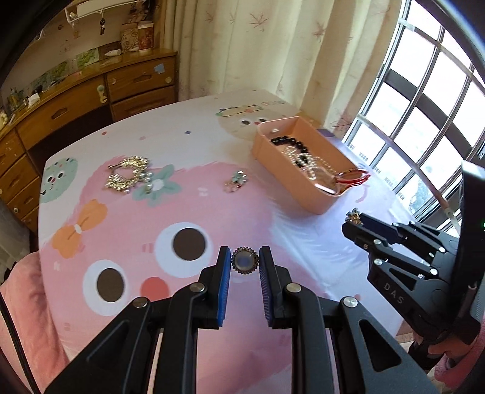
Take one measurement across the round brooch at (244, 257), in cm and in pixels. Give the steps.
Real size ≈ 1.9 cm
Endpoints: (244, 274), (245, 246)
Size in the image = √((245 - 244)² + (274 - 246)²) = 28 px
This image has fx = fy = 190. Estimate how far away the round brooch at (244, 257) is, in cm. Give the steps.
Depth = focal length × real size / size in the image = 190 × 1.9 / 28 = 12.9 cm
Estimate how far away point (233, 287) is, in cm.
18.9
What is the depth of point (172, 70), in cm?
66.8
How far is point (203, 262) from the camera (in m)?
0.200
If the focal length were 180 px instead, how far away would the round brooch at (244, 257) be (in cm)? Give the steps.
Depth = focal length × real size / size in the image = 180 × 1.9 / 28 = 12.2 cm
